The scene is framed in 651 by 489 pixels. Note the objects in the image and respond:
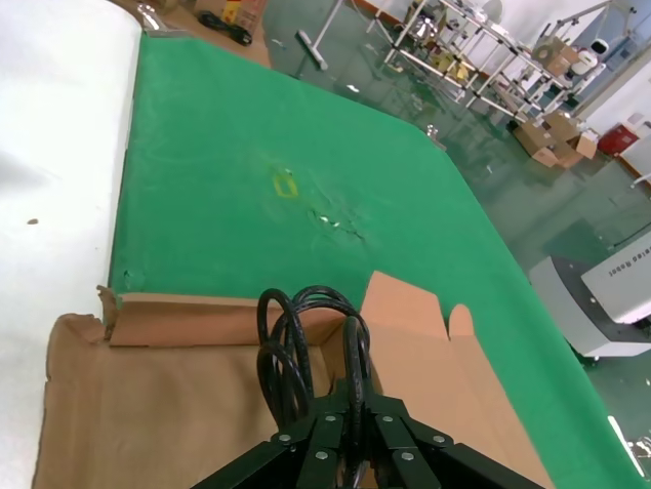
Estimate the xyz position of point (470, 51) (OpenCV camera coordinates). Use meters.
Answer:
(1.672, -2.231, 4.618)

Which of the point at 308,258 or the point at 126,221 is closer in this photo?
the point at 126,221

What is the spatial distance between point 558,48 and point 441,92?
4.088ft

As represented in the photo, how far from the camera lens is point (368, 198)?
564mm

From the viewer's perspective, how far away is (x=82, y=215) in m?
0.330

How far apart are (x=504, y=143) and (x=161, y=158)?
4554 mm

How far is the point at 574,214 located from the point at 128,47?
14.040ft

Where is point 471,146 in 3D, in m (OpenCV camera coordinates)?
(1.357, -0.918, 3.734)

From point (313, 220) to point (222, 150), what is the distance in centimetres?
13.4

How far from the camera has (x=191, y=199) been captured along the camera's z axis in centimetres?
39.6

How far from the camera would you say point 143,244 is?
0.335 m

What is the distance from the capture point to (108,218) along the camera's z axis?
34.1cm

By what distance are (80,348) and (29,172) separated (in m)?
0.183

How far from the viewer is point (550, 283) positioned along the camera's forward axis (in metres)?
1.984

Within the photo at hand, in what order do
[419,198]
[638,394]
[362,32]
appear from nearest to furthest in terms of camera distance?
[419,198], [638,394], [362,32]

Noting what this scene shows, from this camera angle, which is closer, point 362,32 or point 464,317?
point 464,317

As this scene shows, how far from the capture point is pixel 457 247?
1.983 feet

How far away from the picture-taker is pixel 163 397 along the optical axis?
0.264m

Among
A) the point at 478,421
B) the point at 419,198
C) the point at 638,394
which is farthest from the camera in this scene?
the point at 638,394

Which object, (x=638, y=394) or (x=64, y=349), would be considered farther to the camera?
(x=638, y=394)

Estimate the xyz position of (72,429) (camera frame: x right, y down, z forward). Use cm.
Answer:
(-13.4, 9.7, 21.0)

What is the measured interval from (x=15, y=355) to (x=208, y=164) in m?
0.259

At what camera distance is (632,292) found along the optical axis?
1.902 m
